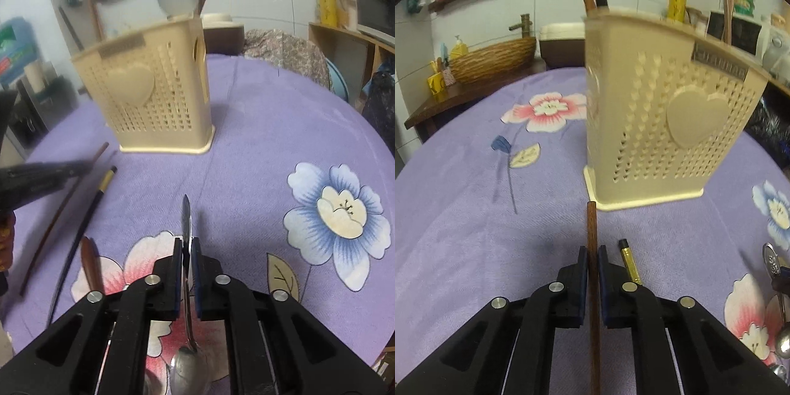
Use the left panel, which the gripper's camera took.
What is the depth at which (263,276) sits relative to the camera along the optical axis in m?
0.132

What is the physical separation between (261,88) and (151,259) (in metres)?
0.348

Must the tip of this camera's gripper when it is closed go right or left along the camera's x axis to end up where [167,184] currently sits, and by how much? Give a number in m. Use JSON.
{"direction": "left", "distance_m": 0.026}

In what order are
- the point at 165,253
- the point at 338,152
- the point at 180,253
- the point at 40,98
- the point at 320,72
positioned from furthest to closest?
the point at 40,98, the point at 320,72, the point at 338,152, the point at 165,253, the point at 180,253

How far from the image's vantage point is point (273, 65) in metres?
0.389

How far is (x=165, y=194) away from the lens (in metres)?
0.193

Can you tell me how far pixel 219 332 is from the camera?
0.111 m

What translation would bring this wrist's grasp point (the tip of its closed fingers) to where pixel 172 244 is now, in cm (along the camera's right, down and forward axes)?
(-1.5, 0.6, 3.1)

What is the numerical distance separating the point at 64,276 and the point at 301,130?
0.347 m

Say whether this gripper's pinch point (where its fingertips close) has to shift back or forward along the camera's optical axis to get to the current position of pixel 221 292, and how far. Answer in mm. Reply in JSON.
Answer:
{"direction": "back", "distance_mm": 55}

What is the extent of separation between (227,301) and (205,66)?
208mm

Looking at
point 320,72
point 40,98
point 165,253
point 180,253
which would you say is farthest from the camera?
point 40,98

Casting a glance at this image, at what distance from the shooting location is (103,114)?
0.198 meters

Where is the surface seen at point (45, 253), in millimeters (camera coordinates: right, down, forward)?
(-186, 71, 166)

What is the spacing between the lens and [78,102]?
822mm

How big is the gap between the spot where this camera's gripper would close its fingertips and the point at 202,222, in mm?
43

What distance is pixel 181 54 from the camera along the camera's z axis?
4.84 inches

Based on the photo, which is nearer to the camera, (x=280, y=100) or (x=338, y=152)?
(x=338, y=152)

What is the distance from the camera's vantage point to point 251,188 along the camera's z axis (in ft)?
0.596

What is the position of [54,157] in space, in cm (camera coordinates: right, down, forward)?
(-28.2, -7.9, 28.7)

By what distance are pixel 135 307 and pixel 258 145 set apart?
213mm

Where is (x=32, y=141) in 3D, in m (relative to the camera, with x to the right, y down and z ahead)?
(-0.978, -0.336, 0.749)

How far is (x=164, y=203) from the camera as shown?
0.611 ft

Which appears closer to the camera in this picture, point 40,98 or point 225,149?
point 225,149

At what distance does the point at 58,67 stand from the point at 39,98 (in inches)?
9.22

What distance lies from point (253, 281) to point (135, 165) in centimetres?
18.7

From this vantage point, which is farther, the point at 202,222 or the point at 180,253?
the point at 202,222
